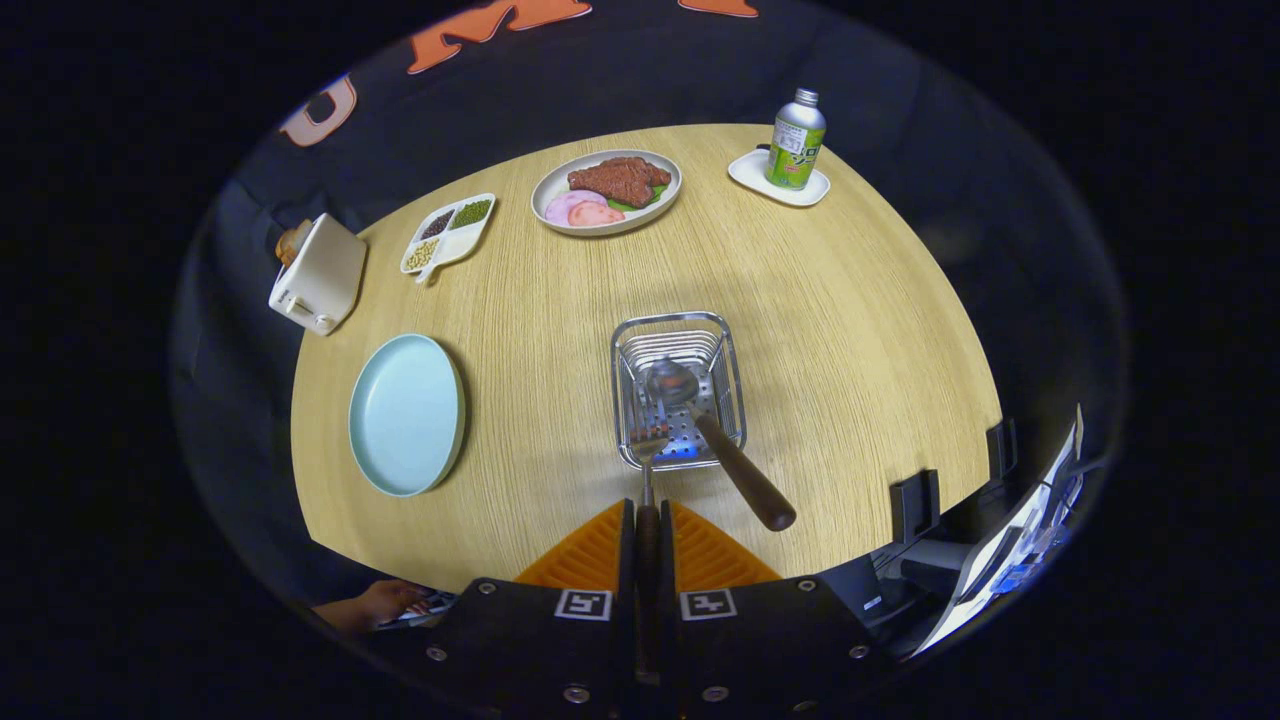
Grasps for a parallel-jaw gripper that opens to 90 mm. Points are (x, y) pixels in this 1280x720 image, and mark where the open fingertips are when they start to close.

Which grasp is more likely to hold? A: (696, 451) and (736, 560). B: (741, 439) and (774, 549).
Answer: B

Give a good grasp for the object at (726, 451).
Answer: [[705, 473], [809, 514]]

